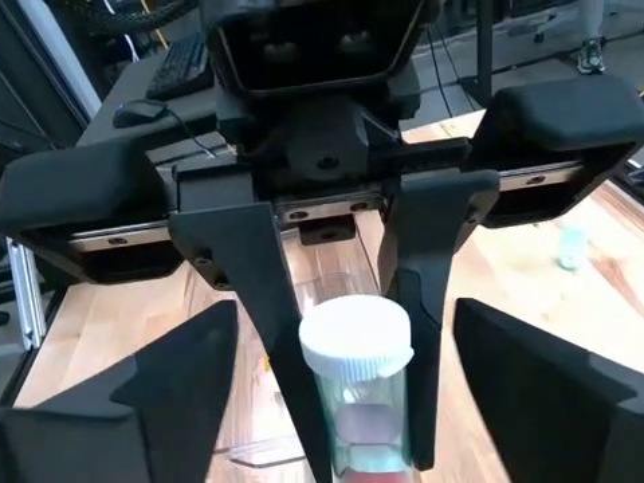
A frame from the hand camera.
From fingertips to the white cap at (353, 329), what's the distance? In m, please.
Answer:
0.004
